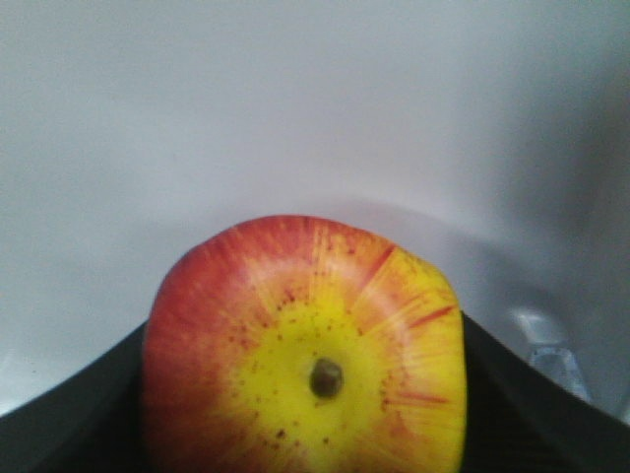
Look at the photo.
### Under 10 cm from the camera, the spot at [515, 376]? True or false?
true

### What's the distance to the spot at [486, 128] from the camera position? Give it in cm. Number only.
12.5

### Is the spot at [396, 172] nearer than 20 cm to the camera or not? True or false?
true

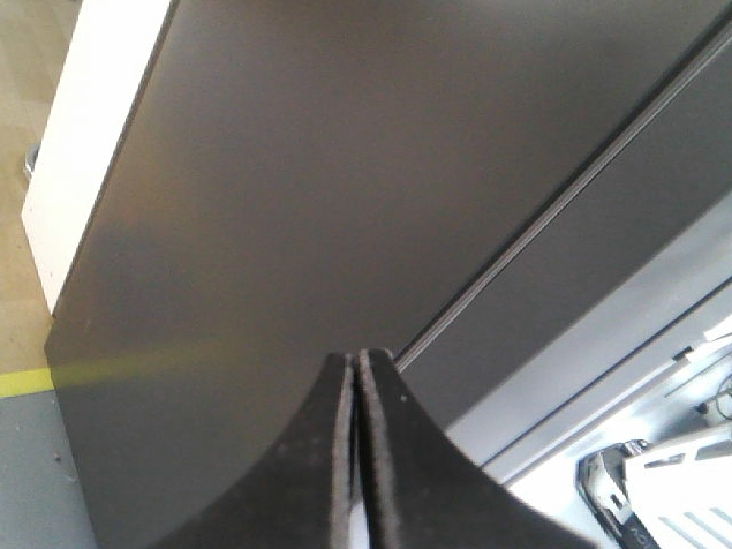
### Under 49 cm from the camera, the spot at [78, 52]? True or false?
false

### What's the distance to the spot at [315, 141] from the camera position? Give it in cm. Number only.
61.0

### Is the spot at [209, 83] nearer than 100 cm to the camera or not? True or false?
true

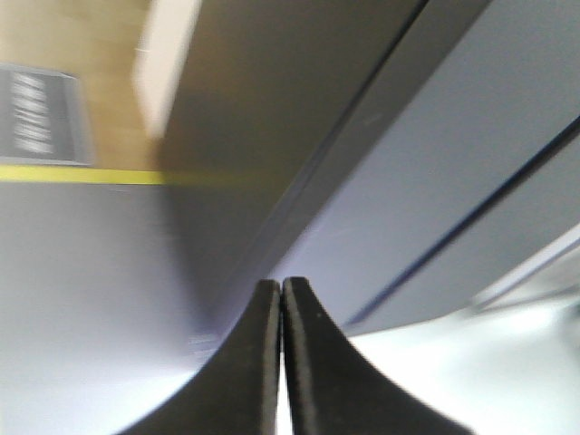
### Under 70 cm from the camera, the spot at [146, 266]? True or false?
false

### What's the distance to the spot at [87, 399] from the camera position? Give it in cm. Number only.
97.0

### Is the spot at [33, 170] nearer than 200 cm to the camera or not? True or false?
true

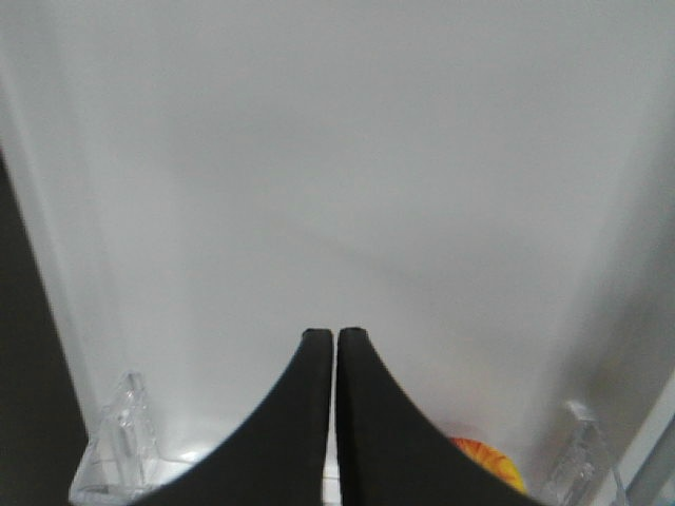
### Under 20 cm from the camera, the spot at [391, 231]? True or false?
false

### What's the distance to the spot at [447, 76] from the camera position? Give it in cm. Number only.
21.8

### Is the spot at [95, 141] nearer than 38 cm to the camera or not? True or false?
true

